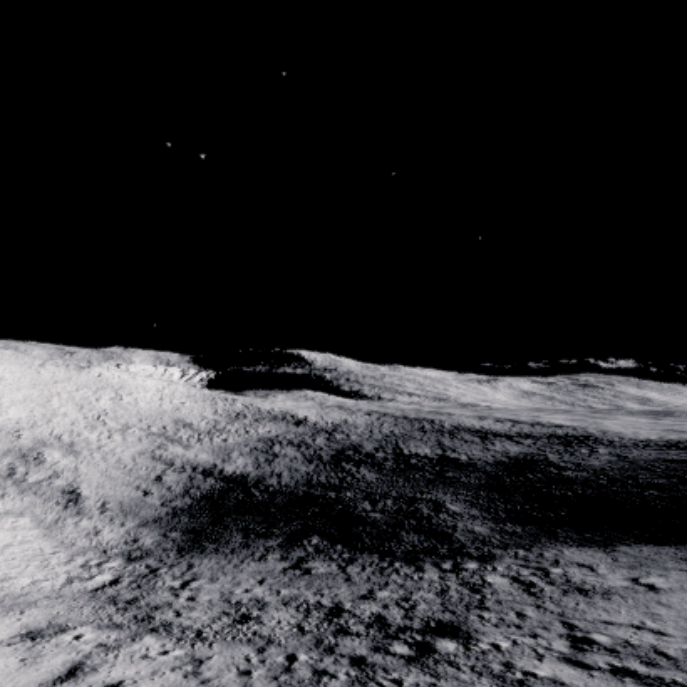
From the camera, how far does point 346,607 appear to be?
20910 millimetres

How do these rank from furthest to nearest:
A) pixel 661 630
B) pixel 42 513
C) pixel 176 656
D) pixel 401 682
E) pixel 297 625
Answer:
pixel 42 513
pixel 297 625
pixel 176 656
pixel 661 630
pixel 401 682

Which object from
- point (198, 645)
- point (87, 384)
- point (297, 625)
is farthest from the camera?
point (87, 384)

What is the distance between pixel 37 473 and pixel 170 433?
19673mm

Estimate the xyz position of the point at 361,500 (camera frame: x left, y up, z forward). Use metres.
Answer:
(-1.67, -14.21, 46.01)

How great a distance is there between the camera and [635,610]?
1627 cm

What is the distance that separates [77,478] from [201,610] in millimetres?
36054

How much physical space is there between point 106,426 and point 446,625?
60.9 metres

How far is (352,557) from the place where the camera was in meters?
30.9

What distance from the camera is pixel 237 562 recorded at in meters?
32.5

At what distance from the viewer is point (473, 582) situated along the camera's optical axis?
75.9ft

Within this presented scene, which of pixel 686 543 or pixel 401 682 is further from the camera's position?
pixel 686 543

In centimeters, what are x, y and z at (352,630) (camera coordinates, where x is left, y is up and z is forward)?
(-33, -1009, 1742)

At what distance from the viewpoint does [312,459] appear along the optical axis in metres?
62.6

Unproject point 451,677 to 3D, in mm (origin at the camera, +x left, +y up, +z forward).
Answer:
(-2670, -8319, 11984)

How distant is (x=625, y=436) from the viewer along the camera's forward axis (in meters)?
69.0

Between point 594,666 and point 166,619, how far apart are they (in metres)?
16.5

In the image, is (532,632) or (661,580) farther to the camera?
(661,580)

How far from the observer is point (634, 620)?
15.2 meters

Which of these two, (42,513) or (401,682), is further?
(42,513)

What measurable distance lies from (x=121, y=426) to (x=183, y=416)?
36.9 feet

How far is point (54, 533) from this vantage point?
1599 inches

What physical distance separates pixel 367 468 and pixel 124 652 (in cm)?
4325
